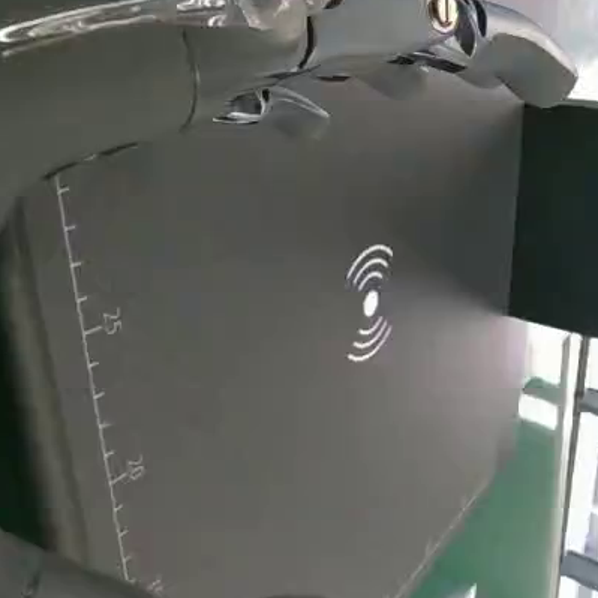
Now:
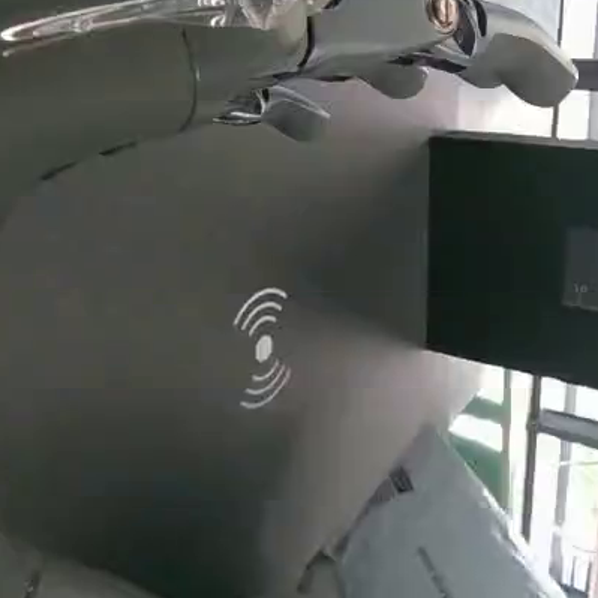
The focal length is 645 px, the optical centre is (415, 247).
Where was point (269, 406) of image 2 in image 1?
[373, 360]
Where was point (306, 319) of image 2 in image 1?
[404, 280]
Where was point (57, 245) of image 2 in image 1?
[204, 192]
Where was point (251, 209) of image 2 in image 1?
[364, 167]
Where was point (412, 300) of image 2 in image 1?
[499, 267]
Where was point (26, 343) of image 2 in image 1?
[177, 286]
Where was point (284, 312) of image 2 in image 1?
[389, 270]
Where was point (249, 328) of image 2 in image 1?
[359, 283]
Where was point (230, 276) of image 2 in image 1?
[344, 233]
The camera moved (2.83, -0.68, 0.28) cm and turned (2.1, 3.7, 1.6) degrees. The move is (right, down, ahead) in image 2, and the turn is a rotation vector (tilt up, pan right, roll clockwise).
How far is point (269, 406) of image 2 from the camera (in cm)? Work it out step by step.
Same point in image 1: (373, 360)
Lens distortion: small
Without the rotation = (373, 360) rotated by (-2.1, -3.7, -1.6) degrees = (334, 387)
Shift in x = 334 - 269 = 65 px
Pixels from centre = 334 - 415 = -81 px
Depth = (focal length * move right - pixels from centre * move ahead) / shift = (645 * 2.83 - (-81) * 0.28) / 65 = (1825.35 - (-22.68)) / 65 = 1848.03 / 65 = 28.4 cm
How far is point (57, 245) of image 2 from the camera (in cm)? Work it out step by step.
Same point in image 1: (204, 192)
Lens distortion: small
Without the rotation = (204, 192) rotated by (-2.1, -3.7, -1.6) degrees = (156, 221)
Shift in x = 156 - 57 = 99 px
Pixels from centre = 156 - 415 = -259 px
Depth = (focal length * move right - pixels from centre * move ahead) / shift = (645 * 2.83 - (-259) * 0.28) / 99 = (1825.35 - (-72.52)) / 99 = 1897.87 / 99 = 19.2 cm
